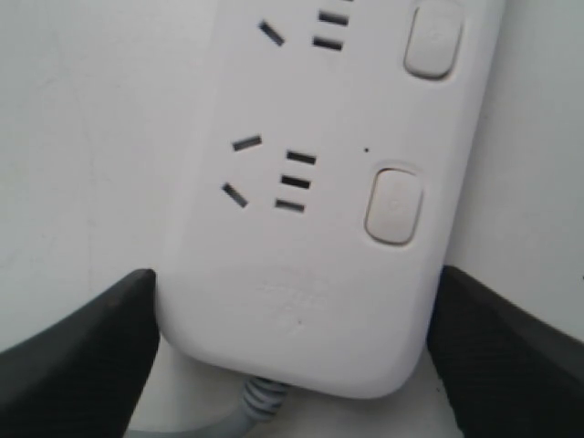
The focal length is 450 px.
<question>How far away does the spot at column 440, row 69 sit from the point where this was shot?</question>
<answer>approx. 11.1 centimetres</answer>
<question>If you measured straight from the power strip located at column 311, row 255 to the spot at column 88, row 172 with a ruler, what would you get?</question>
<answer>approx. 8.5 centimetres</answer>
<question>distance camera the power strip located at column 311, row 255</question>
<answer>approx. 10.9 centimetres</answer>
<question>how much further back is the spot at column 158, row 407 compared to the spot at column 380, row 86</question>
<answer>approx. 3.1 centimetres</answer>
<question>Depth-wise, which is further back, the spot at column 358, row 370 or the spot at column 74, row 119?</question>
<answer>the spot at column 74, row 119</answer>
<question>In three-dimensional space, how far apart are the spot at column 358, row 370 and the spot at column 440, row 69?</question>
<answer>approx. 7.5 centimetres</answer>
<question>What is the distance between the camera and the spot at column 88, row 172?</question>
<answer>approx. 14.9 centimetres</answer>
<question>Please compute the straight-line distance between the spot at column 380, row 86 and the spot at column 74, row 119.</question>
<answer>approx. 10.1 centimetres</answer>
